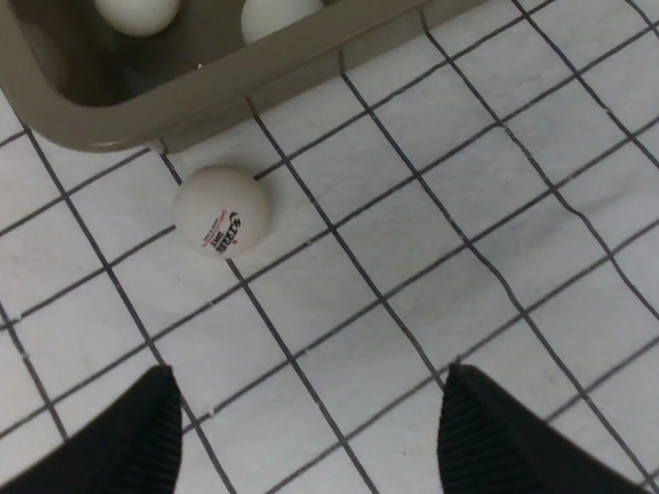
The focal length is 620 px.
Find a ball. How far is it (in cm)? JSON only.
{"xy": [221, 206], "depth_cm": 25.3}
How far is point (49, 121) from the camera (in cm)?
19.9
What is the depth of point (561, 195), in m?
0.287
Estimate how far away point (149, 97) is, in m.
0.202
